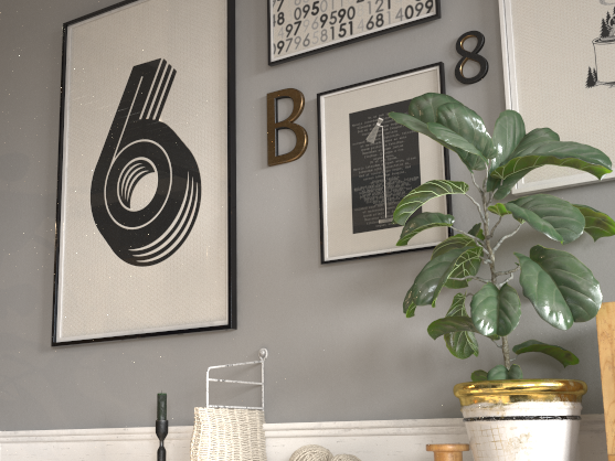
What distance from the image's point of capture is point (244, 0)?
324 centimetres

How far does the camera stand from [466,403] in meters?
2.25

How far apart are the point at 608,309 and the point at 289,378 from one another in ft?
3.46

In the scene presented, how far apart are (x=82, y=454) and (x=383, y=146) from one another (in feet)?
4.88

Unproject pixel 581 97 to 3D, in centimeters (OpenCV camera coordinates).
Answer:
(69, -34, 252)

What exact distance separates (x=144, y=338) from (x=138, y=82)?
909 millimetres

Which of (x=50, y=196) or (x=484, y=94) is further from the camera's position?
(x=50, y=196)

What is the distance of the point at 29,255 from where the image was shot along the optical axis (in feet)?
11.9

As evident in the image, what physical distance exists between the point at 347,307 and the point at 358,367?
0.18 m

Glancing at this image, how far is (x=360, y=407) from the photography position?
274 cm

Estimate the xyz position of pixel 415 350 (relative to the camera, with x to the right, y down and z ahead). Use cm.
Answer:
(29, 33, 267)

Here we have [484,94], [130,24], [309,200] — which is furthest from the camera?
[130,24]

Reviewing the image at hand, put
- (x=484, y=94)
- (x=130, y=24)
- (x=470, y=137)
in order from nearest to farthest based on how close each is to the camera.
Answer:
(x=470, y=137), (x=484, y=94), (x=130, y=24)

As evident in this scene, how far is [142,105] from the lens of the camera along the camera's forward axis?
339cm

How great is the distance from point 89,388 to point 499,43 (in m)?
1.77

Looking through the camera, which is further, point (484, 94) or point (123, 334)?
point (123, 334)

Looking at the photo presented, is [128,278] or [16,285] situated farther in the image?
[16,285]

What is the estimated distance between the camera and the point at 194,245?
10.3 ft

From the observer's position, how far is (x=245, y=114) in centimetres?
315

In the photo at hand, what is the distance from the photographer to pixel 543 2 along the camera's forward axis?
262cm

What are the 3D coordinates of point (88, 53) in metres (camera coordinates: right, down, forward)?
(-0.81, -0.66, 3.60)

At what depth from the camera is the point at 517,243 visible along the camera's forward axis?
2566mm

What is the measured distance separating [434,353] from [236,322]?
2.22 feet
